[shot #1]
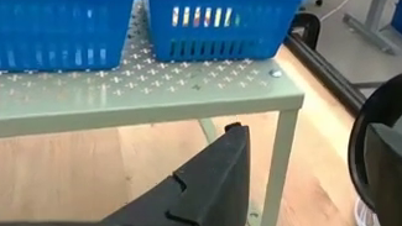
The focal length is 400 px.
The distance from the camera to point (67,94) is 24.5 centimeters.
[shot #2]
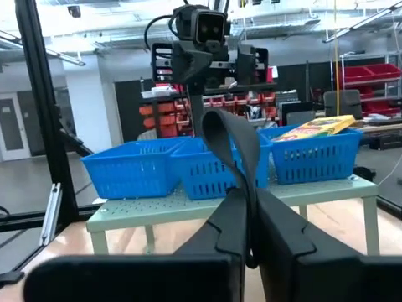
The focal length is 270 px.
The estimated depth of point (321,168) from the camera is 31.3 centimeters.
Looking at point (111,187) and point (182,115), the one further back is point (182,115).
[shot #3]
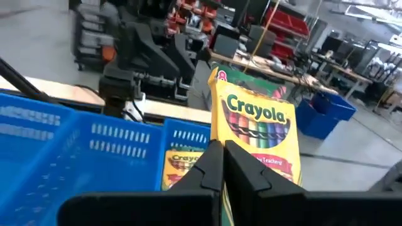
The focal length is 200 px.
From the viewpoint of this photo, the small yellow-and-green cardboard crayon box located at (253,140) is 11.9 centimeters away.
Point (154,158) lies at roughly 28.5 centimeters from the camera.
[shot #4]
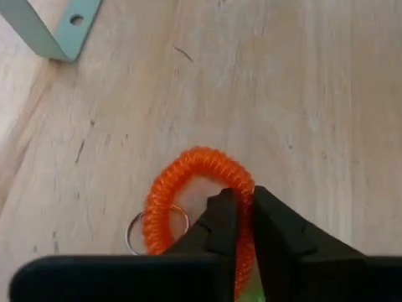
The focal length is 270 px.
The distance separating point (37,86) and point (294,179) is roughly 12.2 centimeters.
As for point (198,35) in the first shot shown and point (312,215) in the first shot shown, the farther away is point (312,215) in the first shot shown.
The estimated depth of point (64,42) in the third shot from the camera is 258.3 centimeters.
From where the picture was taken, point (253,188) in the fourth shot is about 9.9 centimeters away.
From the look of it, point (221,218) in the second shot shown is 7.5 centimeters from the camera.
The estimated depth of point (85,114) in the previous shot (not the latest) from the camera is 25.4 centimeters.
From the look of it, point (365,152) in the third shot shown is 314.1 centimeters from the camera.
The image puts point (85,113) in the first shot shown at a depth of 23.3 centimeters.
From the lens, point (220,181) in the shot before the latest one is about 6.4 centimeters away.
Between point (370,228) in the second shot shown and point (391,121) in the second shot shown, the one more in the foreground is point (370,228) in the second shot shown.
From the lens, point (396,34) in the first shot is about 301.5 centimeters away.
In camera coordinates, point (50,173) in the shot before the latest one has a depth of 19.9 centimeters.
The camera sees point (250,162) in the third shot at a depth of 7.6 centimeters.
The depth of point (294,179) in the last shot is 10.7 centimeters.
